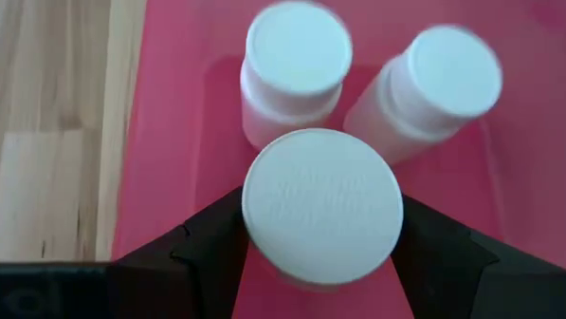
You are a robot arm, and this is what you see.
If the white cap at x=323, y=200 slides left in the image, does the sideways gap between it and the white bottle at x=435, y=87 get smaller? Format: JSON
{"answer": "no"}
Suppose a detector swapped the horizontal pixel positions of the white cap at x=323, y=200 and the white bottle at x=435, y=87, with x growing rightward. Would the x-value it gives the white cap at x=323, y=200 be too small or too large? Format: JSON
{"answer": "too large"}
